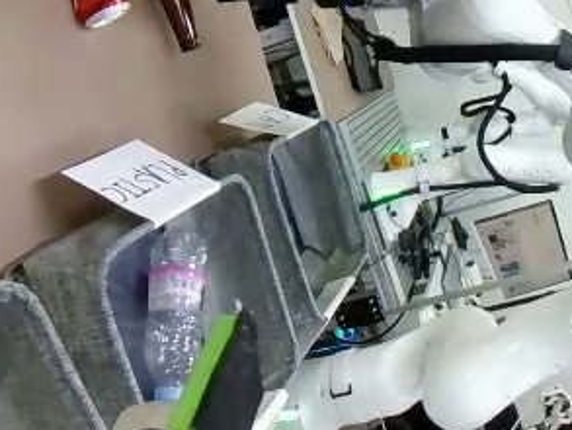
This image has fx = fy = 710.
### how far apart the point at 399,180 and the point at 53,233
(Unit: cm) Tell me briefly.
Roughly 171.3cm.

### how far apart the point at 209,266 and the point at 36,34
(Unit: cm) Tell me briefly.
Roughly 29.7cm.

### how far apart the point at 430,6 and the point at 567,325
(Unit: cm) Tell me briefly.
Roughly 44.1cm.

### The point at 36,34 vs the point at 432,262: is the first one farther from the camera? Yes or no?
no

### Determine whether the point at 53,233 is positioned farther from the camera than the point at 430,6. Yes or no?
no

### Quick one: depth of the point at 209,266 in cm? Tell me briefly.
Its depth is about 75.0cm.

